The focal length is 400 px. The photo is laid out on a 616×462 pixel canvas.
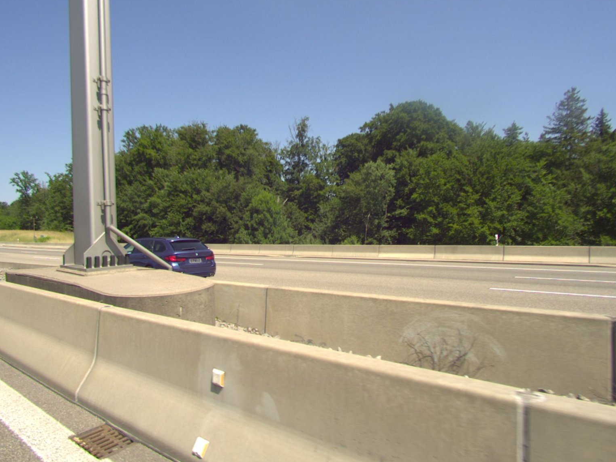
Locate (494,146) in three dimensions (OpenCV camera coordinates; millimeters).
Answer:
(23846, -10514, 53958)

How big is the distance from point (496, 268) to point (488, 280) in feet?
16.9

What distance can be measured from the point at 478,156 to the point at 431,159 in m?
5.67

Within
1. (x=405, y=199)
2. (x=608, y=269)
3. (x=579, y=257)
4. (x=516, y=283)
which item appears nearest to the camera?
(x=516, y=283)

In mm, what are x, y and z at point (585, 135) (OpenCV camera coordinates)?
(34208, -11508, 52862)

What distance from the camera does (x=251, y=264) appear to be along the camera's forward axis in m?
9.40

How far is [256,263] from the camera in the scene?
373 inches

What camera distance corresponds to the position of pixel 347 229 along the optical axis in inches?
2282

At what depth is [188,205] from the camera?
65174 millimetres

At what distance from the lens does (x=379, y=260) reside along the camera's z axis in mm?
24727

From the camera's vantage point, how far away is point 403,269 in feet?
59.0

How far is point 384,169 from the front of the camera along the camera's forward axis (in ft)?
179

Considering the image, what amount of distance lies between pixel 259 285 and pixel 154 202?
72.2m

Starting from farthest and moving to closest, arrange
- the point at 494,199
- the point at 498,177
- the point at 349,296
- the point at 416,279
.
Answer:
1. the point at 494,199
2. the point at 498,177
3. the point at 416,279
4. the point at 349,296

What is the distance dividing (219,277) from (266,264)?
1159 millimetres

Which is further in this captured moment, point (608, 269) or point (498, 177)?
point (498, 177)

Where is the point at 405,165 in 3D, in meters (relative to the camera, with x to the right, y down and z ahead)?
(13.70, -9.02, 58.86)

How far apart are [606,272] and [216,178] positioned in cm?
6392

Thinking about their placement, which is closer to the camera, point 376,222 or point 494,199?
point 494,199

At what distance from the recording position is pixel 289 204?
242 feet

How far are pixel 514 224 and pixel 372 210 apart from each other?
1715cm

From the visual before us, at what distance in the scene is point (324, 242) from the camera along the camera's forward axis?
65944mm
